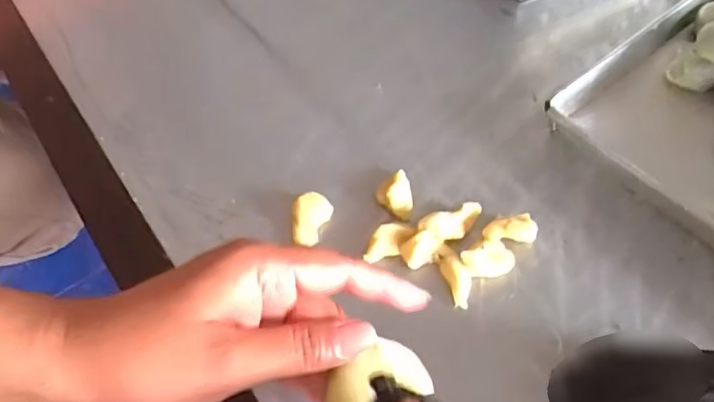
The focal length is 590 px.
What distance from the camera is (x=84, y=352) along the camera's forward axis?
23.7 cm

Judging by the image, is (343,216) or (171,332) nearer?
(171,332)

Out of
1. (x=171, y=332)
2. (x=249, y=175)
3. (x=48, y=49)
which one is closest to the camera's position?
(x=171, y=332)

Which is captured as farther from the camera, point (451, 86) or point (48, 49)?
point (48, 49)

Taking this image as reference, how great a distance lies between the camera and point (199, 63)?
18.92 inches

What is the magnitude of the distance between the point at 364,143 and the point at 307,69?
115mm

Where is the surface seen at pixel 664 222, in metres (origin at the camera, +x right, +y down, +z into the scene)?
(0.193, 0.013, 0.368)

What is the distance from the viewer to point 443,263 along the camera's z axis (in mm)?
357

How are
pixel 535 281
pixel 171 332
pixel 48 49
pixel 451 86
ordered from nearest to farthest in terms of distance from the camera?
1. pixel 171 332
2. pixel 535 281
3. pixel 451 86
4. pixel 48 49

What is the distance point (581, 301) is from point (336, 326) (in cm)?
16.0

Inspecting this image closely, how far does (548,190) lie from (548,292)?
0.258 ft

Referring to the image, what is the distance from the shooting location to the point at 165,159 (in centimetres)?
42.1

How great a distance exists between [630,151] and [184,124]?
32.1 cm

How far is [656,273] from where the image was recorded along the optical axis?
1.158ft

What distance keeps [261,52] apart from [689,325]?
0.374 meters

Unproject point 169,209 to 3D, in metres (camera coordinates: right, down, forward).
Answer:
(-0.125, 0.006, 0.394)

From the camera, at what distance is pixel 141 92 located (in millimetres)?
467

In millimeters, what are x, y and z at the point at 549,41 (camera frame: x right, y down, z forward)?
(156, -130, 478)

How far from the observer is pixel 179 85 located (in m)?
0.468

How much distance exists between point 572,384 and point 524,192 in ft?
0.434

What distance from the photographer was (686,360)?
270mm

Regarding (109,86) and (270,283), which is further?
(109,86)

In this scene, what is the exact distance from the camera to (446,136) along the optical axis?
42.4 cm
